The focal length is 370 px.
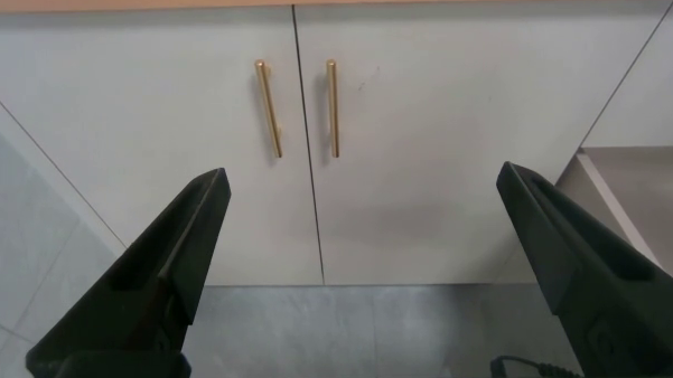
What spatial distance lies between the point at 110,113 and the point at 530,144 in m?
0.558

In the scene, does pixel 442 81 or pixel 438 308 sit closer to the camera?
pixel 442 81

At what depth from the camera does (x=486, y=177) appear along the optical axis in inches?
22.15

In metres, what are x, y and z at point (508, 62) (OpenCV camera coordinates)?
(0.195, -0.144, 0.417)

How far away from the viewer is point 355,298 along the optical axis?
0.912 metres

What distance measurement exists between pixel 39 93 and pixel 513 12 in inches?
21.30

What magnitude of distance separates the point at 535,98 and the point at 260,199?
16.23 inches

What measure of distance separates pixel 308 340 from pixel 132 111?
2.044 ft

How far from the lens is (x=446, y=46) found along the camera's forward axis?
15.76 inches

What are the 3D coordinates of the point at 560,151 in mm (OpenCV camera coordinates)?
(321, -54, 526)

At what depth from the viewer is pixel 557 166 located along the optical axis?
0.548 metres

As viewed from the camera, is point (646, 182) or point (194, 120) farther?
point (646, 182)

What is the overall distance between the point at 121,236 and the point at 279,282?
32.0 cm

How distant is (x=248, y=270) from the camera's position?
757mm

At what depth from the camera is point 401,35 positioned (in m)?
0.390

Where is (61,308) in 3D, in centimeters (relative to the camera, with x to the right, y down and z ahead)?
(-45.4, 19.7, 60.2)

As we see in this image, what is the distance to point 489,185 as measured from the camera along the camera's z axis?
576 millimetres

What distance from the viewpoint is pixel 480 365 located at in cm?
82.0

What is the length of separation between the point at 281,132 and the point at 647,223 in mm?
672

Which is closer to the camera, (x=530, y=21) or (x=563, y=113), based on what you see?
(x=530, y=21)

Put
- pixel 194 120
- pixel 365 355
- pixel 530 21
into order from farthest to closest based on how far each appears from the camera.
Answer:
1. pixel 365 355
2. pixel 194 120
3. pixel 530 21

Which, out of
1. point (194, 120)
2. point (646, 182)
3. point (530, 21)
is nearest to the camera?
point (530, 21)

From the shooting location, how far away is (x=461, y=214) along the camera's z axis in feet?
2.070
